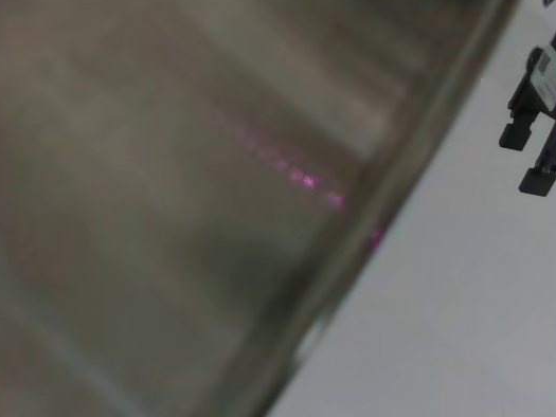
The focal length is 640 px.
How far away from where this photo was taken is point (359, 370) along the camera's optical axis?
0.507 metres

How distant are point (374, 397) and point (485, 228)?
170mm

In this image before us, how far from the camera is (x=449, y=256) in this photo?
536 mm

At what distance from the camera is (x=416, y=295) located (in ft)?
1.726

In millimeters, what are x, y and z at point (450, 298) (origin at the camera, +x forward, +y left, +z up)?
(531, -142, -75)

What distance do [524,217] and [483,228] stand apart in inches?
1.56

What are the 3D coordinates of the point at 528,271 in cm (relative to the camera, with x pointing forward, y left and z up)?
(54.7, -21.3, -5.3)

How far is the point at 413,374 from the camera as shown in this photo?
51.3 centimetres

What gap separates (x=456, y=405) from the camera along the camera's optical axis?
51.4cm

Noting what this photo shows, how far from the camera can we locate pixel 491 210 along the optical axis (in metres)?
0.548

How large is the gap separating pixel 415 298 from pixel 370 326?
0.148ft

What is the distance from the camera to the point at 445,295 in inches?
20.89

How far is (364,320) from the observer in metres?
0.516

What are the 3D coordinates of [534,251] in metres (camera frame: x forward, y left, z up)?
(0.550, -0.219, -0.037)

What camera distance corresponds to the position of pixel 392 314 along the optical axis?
0.520 metres

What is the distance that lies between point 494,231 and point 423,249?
2.59 inches

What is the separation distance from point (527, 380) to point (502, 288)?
0.076 metres
